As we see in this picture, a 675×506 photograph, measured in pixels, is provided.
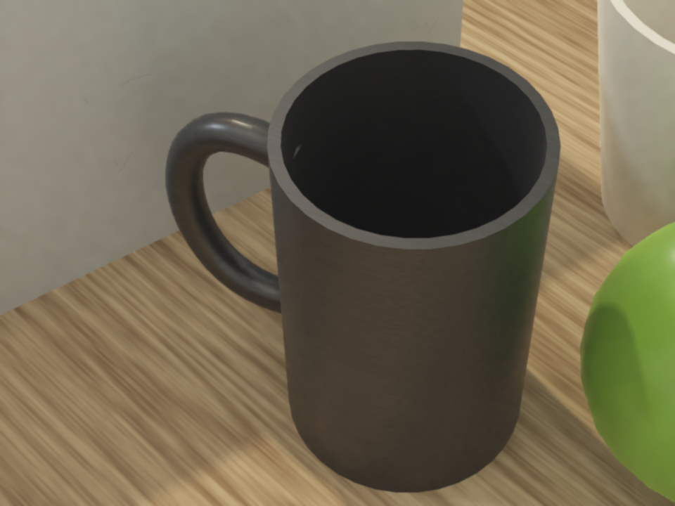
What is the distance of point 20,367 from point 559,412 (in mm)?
154

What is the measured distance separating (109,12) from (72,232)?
0.07 m

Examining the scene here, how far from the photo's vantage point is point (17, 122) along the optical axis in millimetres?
344

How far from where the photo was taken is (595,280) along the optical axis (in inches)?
15.49

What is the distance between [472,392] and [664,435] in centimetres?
4.6

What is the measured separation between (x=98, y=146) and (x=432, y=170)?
0.10 metres

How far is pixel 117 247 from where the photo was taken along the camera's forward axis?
15.68 inches

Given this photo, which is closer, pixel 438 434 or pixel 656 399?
pixel 656 399

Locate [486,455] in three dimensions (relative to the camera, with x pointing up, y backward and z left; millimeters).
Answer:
(-54, -348, -40)

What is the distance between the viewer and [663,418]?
0.991ft

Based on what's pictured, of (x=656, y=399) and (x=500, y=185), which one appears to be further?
(x=500, y=185)

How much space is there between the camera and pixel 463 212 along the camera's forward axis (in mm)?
349

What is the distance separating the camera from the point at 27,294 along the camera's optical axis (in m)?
0.39

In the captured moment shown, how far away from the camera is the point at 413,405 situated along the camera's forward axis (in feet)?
1.04

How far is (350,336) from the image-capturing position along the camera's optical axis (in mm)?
300

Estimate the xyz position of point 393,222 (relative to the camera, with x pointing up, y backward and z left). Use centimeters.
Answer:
(0.8, -35.9, -1.5)

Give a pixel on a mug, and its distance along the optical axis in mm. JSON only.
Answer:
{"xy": [383, 308], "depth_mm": 288}

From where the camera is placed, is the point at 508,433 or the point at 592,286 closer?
the point at 508,433
